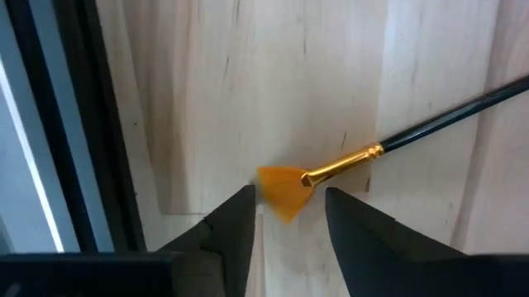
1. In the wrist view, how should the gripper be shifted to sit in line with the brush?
0.1 cm to the left and 0.7 cm up
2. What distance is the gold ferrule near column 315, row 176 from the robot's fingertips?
Roughly 1.4 cm
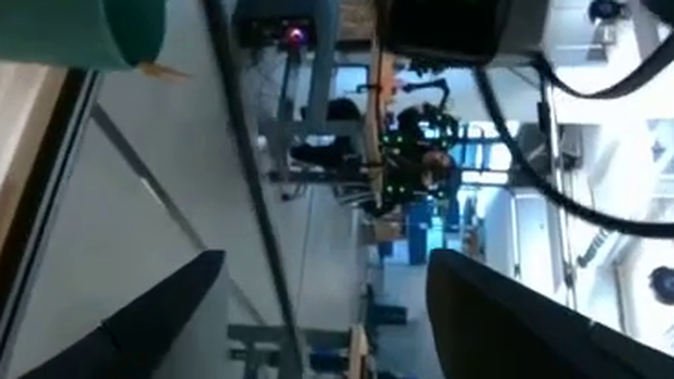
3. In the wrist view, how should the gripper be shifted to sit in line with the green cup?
13.7 cm to the left and 3.1 cm up
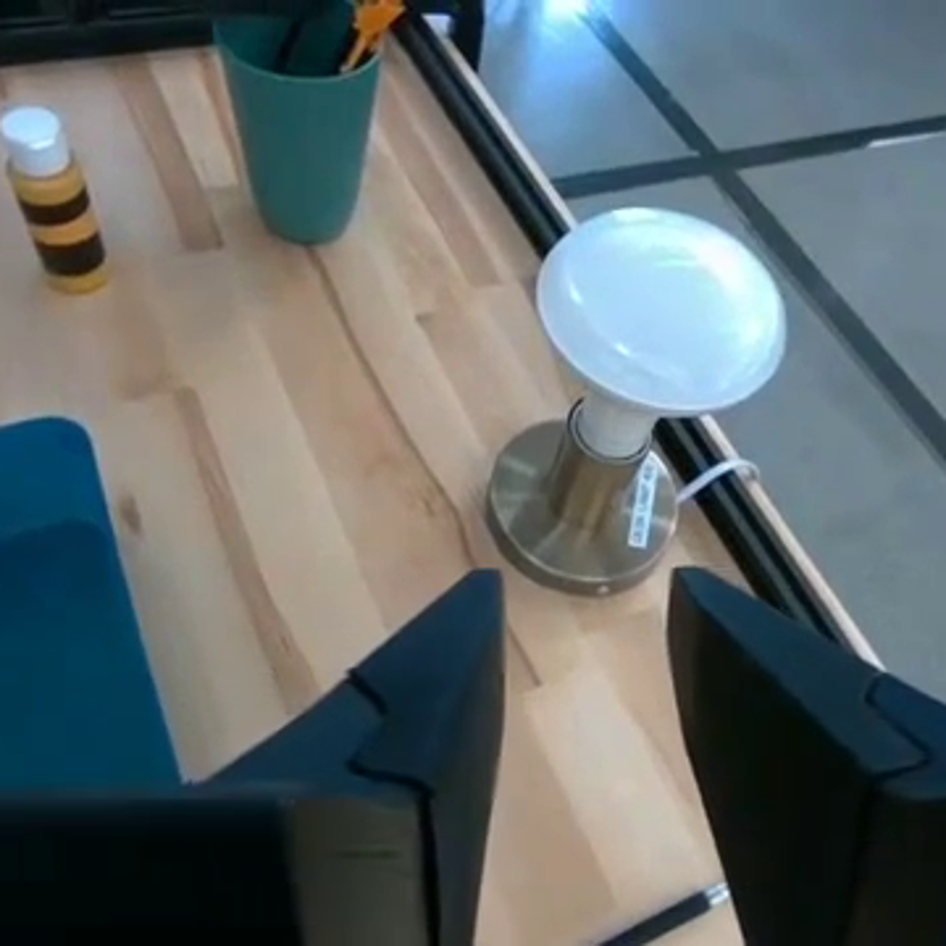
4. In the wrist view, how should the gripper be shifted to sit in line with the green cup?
12.3 cm to the left and 7.5 cm up
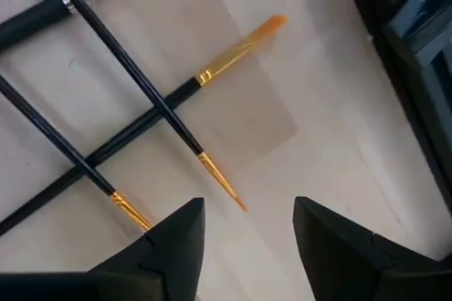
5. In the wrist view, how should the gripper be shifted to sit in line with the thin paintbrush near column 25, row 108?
9.0 cm to the left and 3.4 cm up
